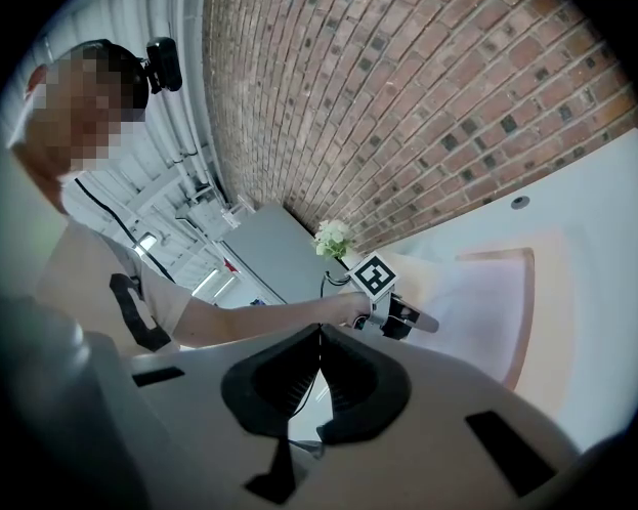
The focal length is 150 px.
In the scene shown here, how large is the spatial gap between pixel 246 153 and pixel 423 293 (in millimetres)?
1431

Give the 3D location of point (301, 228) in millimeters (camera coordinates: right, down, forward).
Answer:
(-132, -198, 1155)

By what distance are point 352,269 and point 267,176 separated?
44.95 inches

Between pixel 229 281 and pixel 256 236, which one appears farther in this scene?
pixel 229 281

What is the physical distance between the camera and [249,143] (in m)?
0.923

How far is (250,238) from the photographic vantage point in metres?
1.006

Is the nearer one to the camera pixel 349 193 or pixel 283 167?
pixel 349 193

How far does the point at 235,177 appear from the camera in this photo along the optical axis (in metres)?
1.560

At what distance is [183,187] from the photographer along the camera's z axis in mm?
1782

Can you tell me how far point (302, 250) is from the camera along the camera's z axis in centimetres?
111.2

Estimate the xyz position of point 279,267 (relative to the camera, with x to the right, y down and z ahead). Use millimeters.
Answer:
(-269, 87, 1024)

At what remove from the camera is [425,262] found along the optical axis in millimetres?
446

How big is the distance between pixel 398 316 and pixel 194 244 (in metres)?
4.189

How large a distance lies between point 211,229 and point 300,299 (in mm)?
2707

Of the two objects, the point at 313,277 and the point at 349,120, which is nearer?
the point at 349,120

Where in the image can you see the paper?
(475,300)

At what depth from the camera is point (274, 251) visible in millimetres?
1041

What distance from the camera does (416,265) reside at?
18.71 inches
